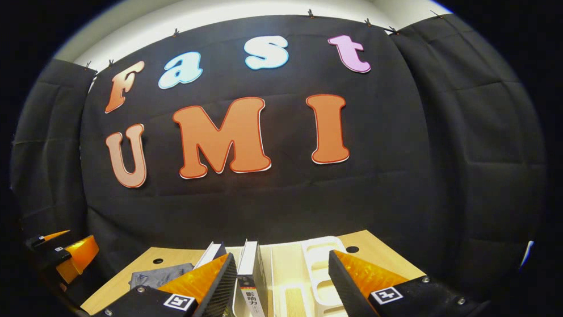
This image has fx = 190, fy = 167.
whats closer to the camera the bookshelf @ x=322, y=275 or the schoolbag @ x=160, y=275 The bookshelf
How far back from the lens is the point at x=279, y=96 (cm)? 67.6 centimetres
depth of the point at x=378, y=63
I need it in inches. 28.3 inches
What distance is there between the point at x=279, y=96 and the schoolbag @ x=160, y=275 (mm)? 885 millimetres
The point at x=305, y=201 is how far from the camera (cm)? 72.8 centimetres
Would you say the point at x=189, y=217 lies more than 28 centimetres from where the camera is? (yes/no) Yes
